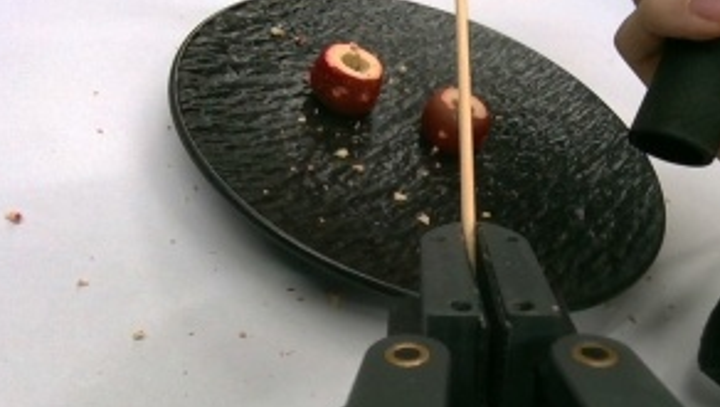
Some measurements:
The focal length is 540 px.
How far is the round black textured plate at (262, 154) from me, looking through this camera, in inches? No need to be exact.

It's 8 inches away.

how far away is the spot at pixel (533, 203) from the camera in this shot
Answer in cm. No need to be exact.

The camera is 22 centimetres from the spot at pixel (533, 203).

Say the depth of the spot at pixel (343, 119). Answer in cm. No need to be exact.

That's 23 centimetres.

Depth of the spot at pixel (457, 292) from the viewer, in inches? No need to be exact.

Depth: 3 inches.

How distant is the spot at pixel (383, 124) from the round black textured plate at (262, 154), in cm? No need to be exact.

Estimated: 6 centimetres.

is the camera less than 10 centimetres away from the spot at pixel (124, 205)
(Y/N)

N.

